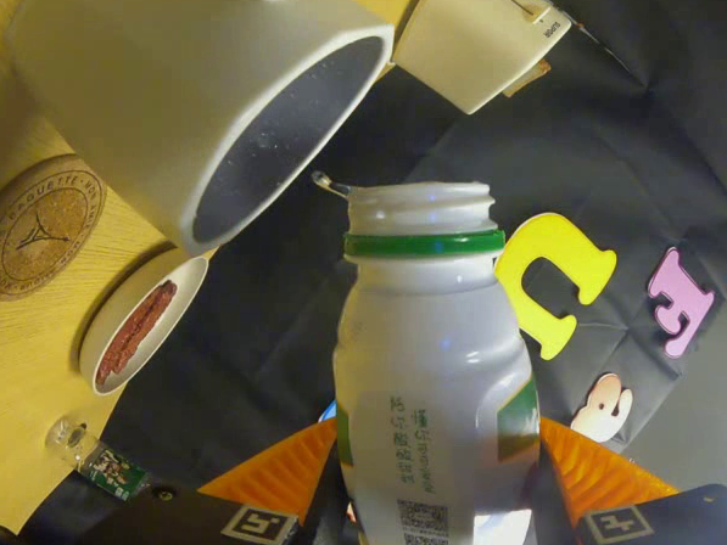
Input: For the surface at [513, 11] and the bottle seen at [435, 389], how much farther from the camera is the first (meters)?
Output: 0.25 m
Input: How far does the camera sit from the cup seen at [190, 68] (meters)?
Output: 0.06 m
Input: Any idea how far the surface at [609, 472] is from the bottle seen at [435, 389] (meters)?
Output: 0.06 m
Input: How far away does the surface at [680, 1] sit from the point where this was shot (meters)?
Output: 0.44 m
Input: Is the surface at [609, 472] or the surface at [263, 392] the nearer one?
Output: the surface at [609, 472]
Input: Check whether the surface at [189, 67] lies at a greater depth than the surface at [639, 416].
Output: no
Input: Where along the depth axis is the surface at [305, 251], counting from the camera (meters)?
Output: 0.75 m
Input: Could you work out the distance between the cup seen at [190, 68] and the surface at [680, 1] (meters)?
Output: 0.99 m
